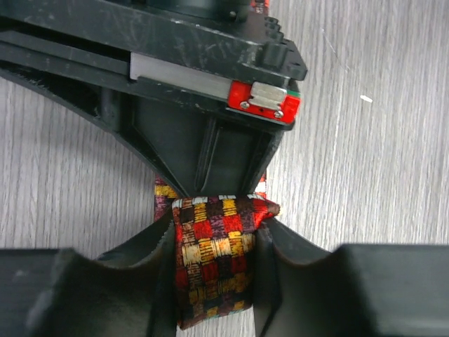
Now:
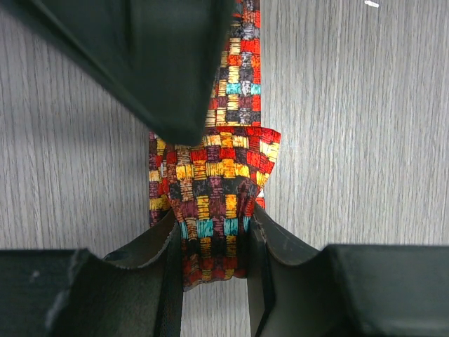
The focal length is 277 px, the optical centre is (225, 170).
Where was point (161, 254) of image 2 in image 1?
on the gripper
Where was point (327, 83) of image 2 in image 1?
[326, 163]
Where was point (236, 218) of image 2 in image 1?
moved
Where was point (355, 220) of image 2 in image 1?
hidden
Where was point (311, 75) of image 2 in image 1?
[312, 155]
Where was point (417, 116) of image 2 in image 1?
[400, 198]
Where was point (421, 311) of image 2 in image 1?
on the gripper
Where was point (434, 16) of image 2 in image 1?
[416, 114]
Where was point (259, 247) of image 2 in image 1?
on the gripper
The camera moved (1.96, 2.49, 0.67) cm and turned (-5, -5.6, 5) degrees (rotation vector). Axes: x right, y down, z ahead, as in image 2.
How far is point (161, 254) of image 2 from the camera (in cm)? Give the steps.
Same point in image 1: it moves with the camera, so can't triangulate
Estimated depth ≈ 7.5 cm
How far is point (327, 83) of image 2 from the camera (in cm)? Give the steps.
Same point in image 1: (326, 163)
Lens distortion: small
With the camera's turn undone = (326, 163) rotated by (5, 5.6, -5) degrees = (357, 127)
Disparity in y = 127 - 83 = 44 px
Pixels from centre = 127 - 170 = -43 px
Depth = (focal length * move down - pixels from centre * move ahead) / disparity = (277 * 2.49 - (-43) * 0.67) / 44 = (689.73 - (-28.81)) / 44 = 718.54 / 44 = 16.3 cm
